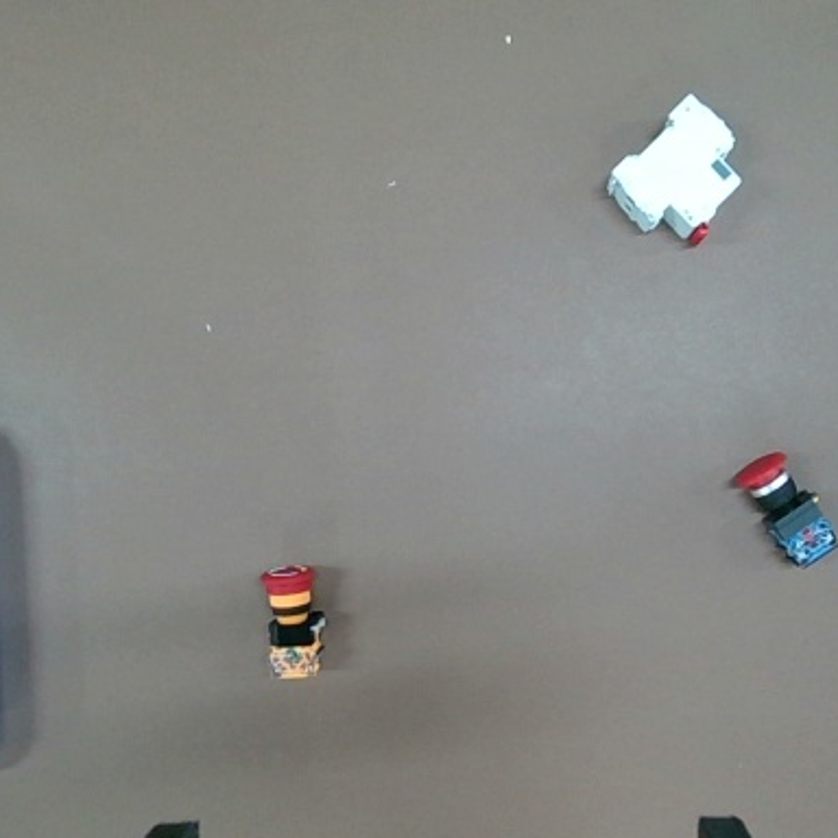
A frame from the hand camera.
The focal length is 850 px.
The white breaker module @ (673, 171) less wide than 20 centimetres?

Yes.

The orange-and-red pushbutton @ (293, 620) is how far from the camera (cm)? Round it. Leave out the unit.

60

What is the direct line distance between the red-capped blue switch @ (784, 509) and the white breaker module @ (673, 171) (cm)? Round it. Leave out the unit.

24

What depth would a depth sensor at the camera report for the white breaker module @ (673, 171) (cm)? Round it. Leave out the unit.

56

